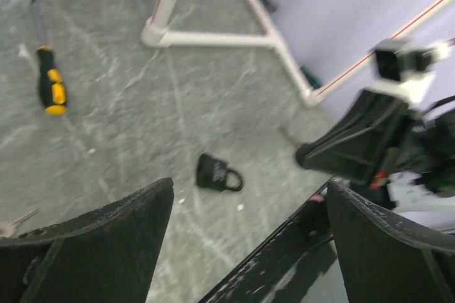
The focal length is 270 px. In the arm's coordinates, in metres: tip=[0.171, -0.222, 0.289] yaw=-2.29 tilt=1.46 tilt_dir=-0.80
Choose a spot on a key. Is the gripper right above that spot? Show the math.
Key: pixel (7, 228)
Where the gripper would land: (125, 257)
Gap right in the image: about -0.124 m
Gap up in the image: about 0.015 m
Image right, in the arm's axes = (cos(yaw), sin(yaw)) = (cos(-2.29), sin(-2.29)) = (-0.659, -0.752)
Image up, in the arm's axes = (-sin(yaw), cos(yaw)) = (0.752, -0.659)
Move = gap right * image right + gap up * image up = -0.124 * (-0.659, -0.752) + 0.015 * (0.752, -0.659) = (0.093, 0.083) m
New position = tip + move = (0.171, -0.222) + (0.093, 0.083) = (0.264, -0.139) m
Length of the move = sqrt(0.093^2 + 0.083^2) = 0.125 m
Lined up (within 0.02 m)? 0.125 >= 0.02, so no
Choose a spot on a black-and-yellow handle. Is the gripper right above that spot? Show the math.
Black-and-yellow handle: pixel (51, 88)
Where the gripper would land: (125, 257)
Gap right in the image: about -0.144 m
Gap up in the image: about 0.183 m
Image right, in the arm's axes = (cos(yaw), sin(yaw)) = (cos(-2.29), sin(-2.29)) = (-0.659, -0.752)
Image up, in the arm's axes = (-sin(yaw), cos(yaw)) = (0.752, -0.659)
Move = gap right * image right + gap up * image up = -0.144 * (-0.659, -0.752) + 0.183 * (0.752, -0.659) = (0.233, -0.012) m
New position = tip + move = (0.171, -0.222) + (0.233, -0.012) = (0.404, -0.234) m
Length of the move = sqrt(0.233^2 + (-0.012)^2) = 0.233 m
Lined up (within 0.02 m)? 0.233 >= 0.02, so no
